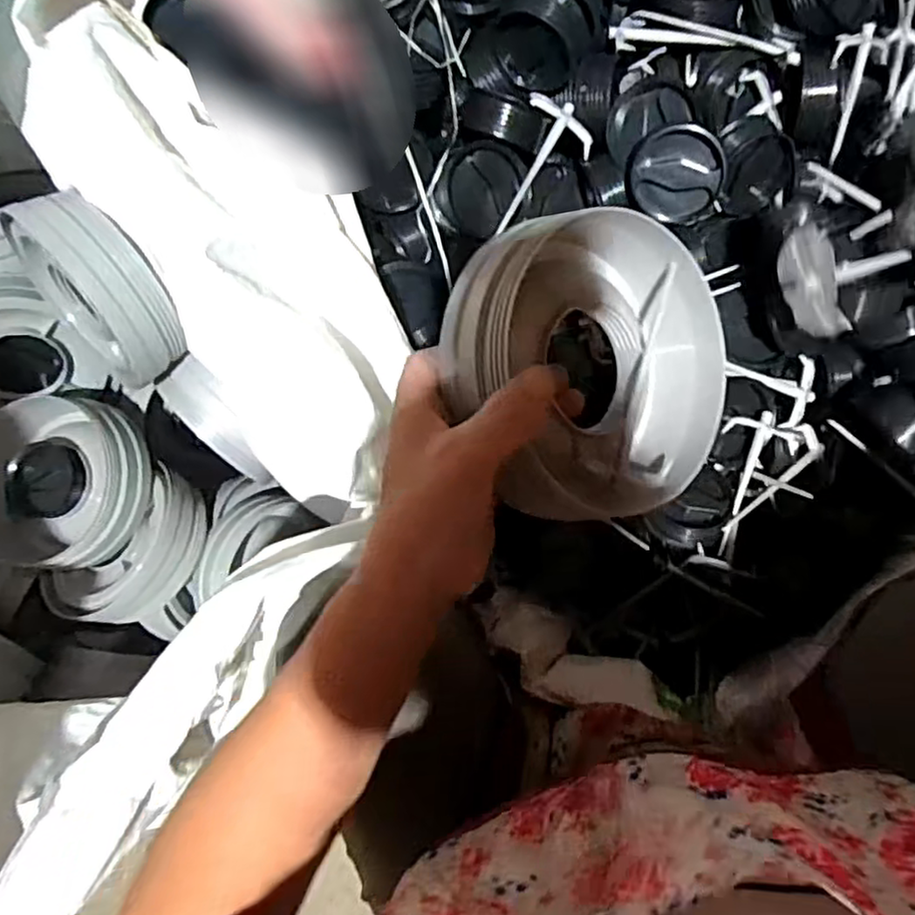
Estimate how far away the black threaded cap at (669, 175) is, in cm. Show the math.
Opposite edges: (675, 124), (675, 226)
Real size: about 7.5 cm
Apparent size = 226 - 124 = 102 px
Focal length: about 680 px
Depth = focal length * real size / apparent size = 680 * 7.5 / 102 = 50.0 cm
